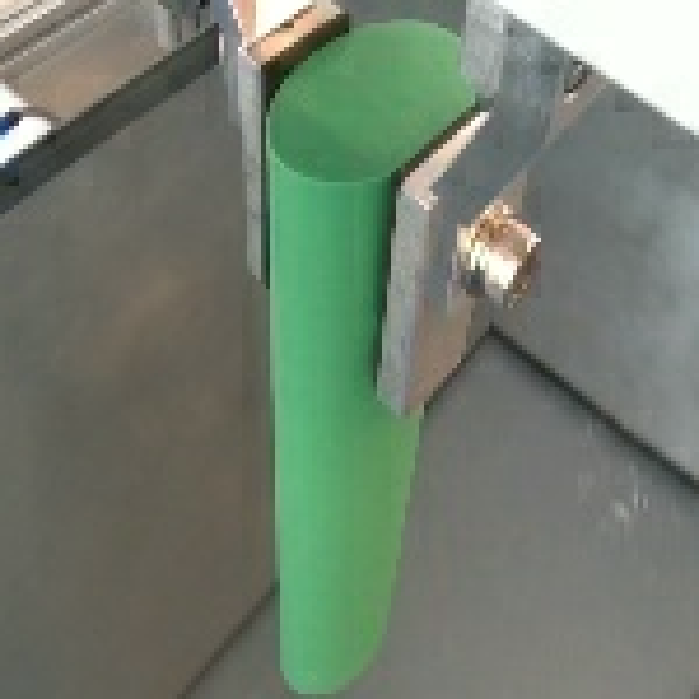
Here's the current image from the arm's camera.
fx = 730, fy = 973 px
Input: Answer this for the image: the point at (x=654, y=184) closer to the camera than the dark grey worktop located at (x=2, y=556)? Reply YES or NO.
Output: NO
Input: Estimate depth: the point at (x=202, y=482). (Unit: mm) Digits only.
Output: 401
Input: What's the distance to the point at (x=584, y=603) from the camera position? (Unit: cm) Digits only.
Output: 43.8
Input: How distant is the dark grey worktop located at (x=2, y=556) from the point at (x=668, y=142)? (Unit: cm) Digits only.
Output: 45.2
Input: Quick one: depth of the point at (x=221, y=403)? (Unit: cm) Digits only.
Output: 41.1
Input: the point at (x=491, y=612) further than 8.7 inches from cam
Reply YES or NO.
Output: YES
